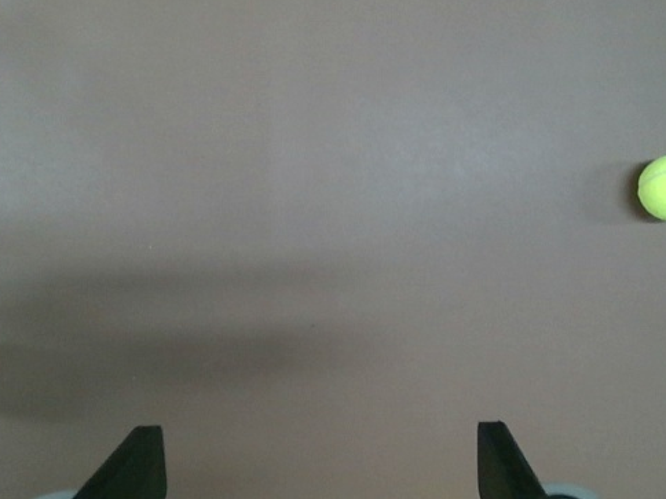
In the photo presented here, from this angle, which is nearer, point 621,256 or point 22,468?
point 621,256

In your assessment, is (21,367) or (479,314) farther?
(21,367)

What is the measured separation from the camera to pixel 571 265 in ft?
1.835

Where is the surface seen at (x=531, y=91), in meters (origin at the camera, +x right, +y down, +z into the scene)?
(0.208, -0.166, 0.543)

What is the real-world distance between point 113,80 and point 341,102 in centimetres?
24.4

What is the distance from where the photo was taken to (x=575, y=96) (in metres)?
0.541

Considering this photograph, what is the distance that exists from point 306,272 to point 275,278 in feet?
0.109

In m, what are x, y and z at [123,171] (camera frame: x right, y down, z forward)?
(-0.225, -0.084, 0.578)

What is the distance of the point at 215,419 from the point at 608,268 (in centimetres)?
46.0

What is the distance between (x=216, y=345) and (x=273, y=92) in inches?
11.02

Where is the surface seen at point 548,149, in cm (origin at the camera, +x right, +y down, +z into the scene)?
(22.7, -10.6, 54.8)

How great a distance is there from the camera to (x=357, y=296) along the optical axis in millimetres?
577

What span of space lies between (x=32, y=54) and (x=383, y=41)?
1.222 feet

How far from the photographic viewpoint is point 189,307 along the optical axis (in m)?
0.589

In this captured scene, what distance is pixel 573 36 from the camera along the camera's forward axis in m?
0.535

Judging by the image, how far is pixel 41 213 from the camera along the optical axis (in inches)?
23.15

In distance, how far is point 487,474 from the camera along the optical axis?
0.144m

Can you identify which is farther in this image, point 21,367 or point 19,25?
point 21,367

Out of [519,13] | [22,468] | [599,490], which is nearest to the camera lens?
[519,13]

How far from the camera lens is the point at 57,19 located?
56.5cm

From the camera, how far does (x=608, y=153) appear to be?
544mm

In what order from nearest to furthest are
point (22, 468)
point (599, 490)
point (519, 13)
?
point (519, 13), point (599, 490), point (22, 468)

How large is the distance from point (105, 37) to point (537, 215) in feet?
1.623
